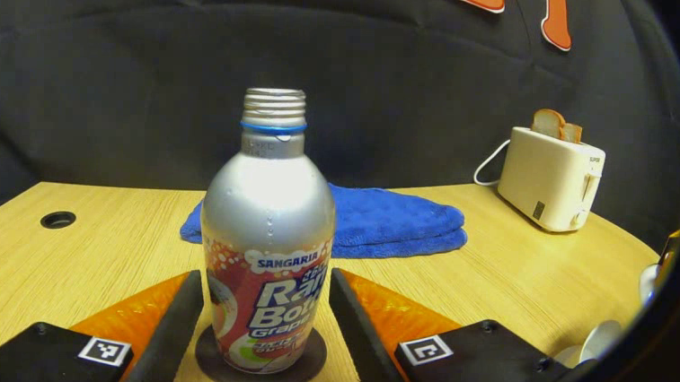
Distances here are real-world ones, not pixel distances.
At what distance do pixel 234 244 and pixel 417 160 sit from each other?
44.9 cm

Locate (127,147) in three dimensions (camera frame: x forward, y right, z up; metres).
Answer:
(0.314, -0.292, 0.063)

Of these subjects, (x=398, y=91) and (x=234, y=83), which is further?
(x=398, y=91)

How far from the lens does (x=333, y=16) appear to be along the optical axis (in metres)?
0.312

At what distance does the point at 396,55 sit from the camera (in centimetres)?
37.2

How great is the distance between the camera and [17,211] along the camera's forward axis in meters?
0.196

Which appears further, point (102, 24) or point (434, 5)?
point (434, 5)

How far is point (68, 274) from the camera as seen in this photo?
0.517 feet

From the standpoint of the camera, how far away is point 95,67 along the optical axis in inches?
9.22

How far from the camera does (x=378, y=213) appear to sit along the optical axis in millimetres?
323

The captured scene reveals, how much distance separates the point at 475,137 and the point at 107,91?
0.622 metres

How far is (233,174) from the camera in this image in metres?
0.094

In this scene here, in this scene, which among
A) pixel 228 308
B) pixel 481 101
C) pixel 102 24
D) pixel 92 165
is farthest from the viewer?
pixel 481 101

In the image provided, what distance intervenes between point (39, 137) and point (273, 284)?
450mm

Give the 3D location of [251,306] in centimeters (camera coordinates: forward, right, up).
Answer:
(10.3, -3.2, -5.3)

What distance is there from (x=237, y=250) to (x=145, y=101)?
0.329 meters

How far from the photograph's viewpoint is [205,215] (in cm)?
9.6

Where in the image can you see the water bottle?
(269, 250)

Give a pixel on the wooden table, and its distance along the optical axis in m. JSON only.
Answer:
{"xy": [44, 266], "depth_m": 0.149}
